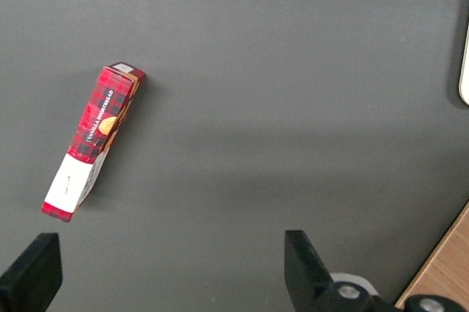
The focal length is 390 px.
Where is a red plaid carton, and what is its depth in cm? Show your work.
Location: (93, 142)
Endpoints: (75, 133), (109, 149)
Apparent size = √((109 − 75)² + (149 − 133)²) = 38 px
Real size ≈ 4.9 cm
Distance = focal length × real size ÷ apparent size = 390 × 4.9 ÷ 38 = 50.3 cm
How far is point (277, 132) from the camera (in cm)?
56.9
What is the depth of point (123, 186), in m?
0.58
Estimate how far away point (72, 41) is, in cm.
53.7
